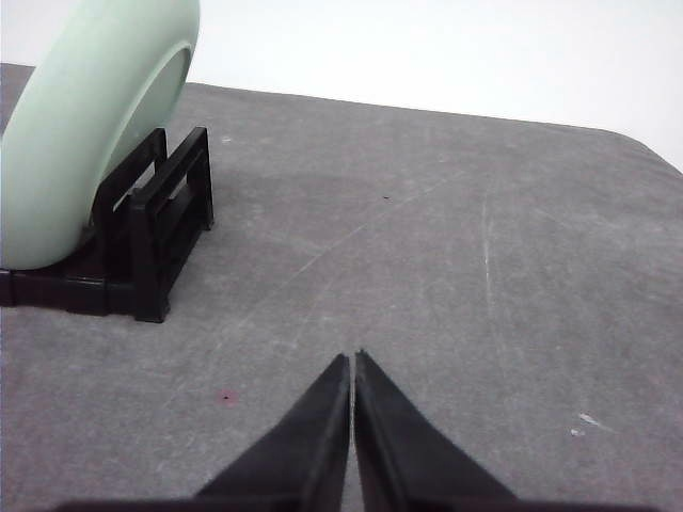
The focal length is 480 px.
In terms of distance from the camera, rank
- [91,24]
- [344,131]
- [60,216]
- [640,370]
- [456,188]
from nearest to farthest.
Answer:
[91,24] → [60,216] → [640,370] → [456,188] → [344,131]

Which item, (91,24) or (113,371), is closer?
(91,24)

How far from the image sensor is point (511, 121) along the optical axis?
27.97 inches

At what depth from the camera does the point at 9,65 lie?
0.667 meters

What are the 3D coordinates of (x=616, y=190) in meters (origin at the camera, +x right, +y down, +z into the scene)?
(0.294, -0.071, 0.537)

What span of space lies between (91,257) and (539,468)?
265 mm

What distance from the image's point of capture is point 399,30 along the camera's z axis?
64.2cm

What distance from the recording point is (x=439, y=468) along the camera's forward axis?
7.4cm

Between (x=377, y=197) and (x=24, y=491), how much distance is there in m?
0.338

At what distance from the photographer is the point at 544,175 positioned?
1.801ft

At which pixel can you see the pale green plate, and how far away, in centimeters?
(86,128), 20.6 centimeters

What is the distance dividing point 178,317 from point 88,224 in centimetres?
7.7

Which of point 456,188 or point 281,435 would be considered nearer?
point 281,435

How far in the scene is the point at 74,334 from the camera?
27.3 centimetres

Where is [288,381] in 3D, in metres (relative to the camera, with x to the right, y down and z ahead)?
(-0.034, 0.069, 0.262)

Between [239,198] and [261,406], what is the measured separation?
0.224 meters

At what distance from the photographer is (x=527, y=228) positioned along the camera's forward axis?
0.437 m

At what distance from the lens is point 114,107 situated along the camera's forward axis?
8.52 inches
